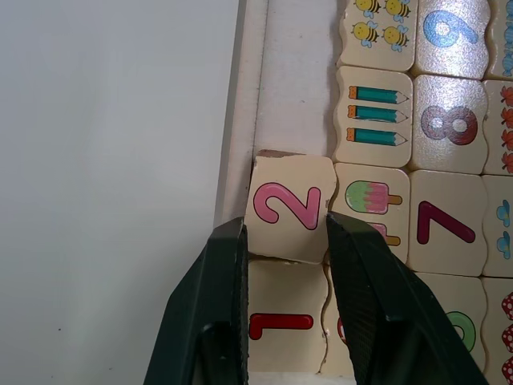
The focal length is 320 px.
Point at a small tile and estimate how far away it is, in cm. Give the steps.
Pixel: (447, 245)
Edges: (446, 274), (448, 174)
Span in the image = sqrt((448 - 446)**2 + (274 - 174)**2) = 100 px
Actual span ~ 3.5 cm
Depth = focal length * actual span / span in the image = 320 * 3.5 / 100 = 11.2 cm
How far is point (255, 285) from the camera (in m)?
0.105
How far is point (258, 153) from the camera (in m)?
0.111
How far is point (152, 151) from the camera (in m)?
0.113
